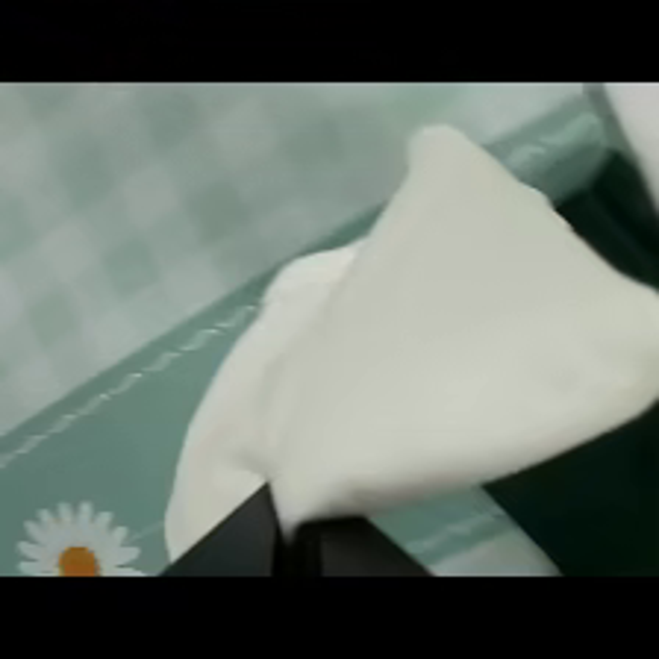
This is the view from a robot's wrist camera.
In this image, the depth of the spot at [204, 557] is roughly 13.7 cm.
